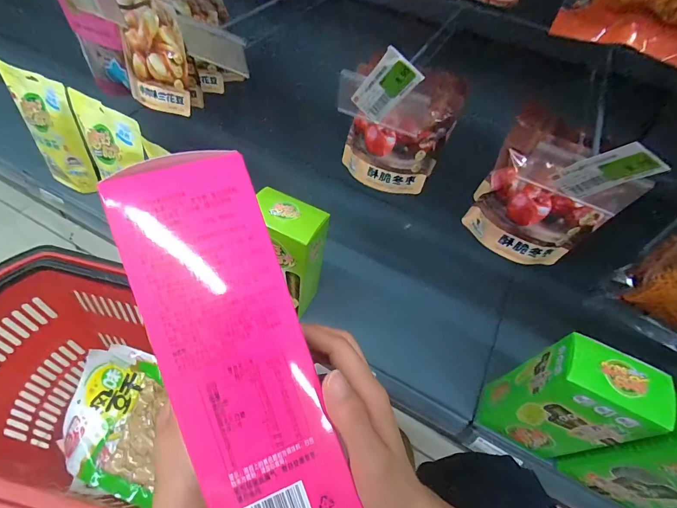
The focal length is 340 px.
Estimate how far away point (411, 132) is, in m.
0.47
